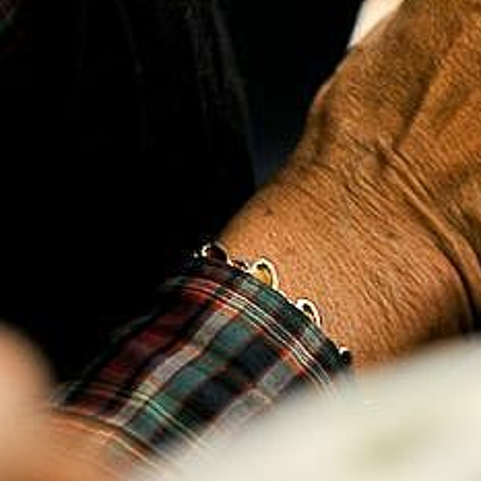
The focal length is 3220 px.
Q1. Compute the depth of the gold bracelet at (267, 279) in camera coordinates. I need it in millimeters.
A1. 711 mm

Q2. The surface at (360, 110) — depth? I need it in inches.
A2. 29.4 in

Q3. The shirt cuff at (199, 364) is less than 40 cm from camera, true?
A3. no

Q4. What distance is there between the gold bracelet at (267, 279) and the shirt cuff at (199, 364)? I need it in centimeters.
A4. 4.5 cm

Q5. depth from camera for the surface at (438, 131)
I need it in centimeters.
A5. 73.8 cm

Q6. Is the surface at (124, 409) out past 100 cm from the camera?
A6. no

